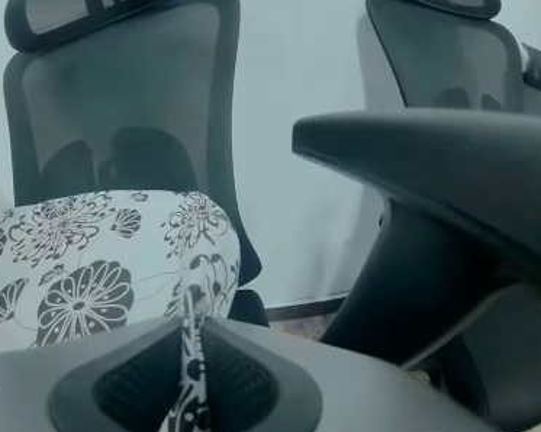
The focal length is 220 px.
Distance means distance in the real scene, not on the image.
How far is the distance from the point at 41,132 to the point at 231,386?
0.417m

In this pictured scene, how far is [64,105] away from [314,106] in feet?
1.692

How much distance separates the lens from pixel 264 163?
562mm

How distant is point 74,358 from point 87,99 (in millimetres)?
344

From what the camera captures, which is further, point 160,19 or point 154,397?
point 160,19

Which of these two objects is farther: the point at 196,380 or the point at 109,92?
the point at 109,92

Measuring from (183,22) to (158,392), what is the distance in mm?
379

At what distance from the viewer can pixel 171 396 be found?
0.076m

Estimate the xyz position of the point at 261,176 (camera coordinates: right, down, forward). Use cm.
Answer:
(-2.0, -10.4, 57.9)

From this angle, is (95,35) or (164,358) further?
(95,35)

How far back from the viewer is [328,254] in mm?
792

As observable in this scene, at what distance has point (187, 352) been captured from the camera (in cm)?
9.1

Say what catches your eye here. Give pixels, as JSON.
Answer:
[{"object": "cushion", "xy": [76, 268]}]

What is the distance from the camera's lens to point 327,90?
1.650ft

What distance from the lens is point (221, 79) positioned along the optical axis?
265 mm

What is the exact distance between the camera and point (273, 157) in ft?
1.840

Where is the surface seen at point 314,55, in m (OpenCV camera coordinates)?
(0.119, -0.357, 0.453)

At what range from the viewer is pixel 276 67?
44.6 centimetres
